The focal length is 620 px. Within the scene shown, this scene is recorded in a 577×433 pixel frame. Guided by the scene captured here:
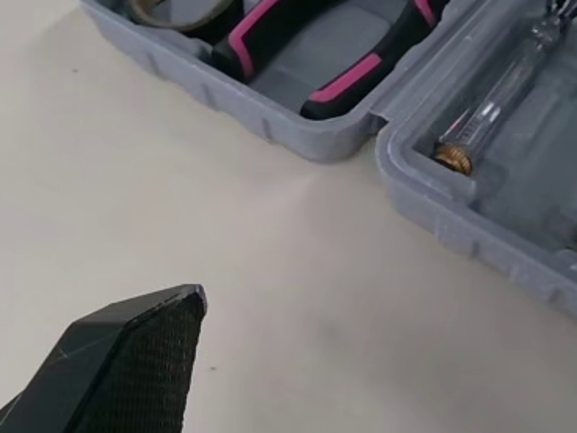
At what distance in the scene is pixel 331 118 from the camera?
0.625 ft

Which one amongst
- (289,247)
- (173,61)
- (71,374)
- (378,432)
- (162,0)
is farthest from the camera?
(162,0)

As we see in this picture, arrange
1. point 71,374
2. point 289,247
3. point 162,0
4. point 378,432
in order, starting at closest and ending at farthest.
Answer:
point 71,374 → point 378,432 → point 289,247 → point 162,0

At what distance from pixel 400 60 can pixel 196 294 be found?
5.35 inches

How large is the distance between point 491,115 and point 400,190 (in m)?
0.048

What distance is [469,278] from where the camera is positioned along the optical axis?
17.7 cm

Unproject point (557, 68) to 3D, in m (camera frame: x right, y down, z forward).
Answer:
(0.094, -0.052, 0.209)

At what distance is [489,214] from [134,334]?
134 millimetres

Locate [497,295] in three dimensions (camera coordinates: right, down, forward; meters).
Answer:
(0.061, 0.023, 0.173)

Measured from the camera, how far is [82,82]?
0.764ft

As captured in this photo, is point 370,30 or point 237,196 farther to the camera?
point 370,30

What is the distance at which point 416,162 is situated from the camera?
180mm

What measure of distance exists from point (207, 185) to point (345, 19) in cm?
8.3

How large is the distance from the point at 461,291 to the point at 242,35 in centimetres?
11.3

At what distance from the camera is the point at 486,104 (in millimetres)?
199

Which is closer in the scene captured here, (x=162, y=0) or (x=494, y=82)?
(x=494, y=82)

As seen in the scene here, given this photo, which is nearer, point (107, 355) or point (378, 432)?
point (107, 355)

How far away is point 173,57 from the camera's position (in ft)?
0.702

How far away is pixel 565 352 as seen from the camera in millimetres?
161

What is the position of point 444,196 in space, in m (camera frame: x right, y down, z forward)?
(0.044, -0.006, 0.170)

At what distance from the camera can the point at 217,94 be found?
0.211 m

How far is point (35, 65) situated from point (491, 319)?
0.185 metres

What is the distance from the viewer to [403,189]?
17.5 cm
